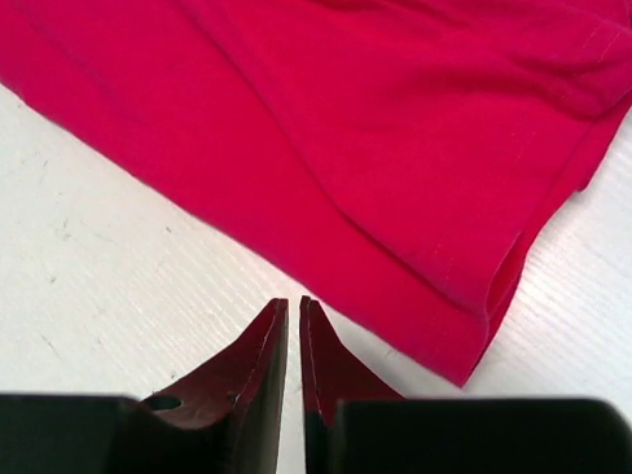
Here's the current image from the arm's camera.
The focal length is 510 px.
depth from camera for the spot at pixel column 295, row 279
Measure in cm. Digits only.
22
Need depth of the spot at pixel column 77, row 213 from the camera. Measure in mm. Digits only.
257
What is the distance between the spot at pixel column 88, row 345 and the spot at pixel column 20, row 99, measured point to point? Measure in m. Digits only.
0.14
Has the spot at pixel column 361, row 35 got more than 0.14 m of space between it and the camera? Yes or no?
yes
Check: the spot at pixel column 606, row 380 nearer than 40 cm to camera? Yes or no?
yes
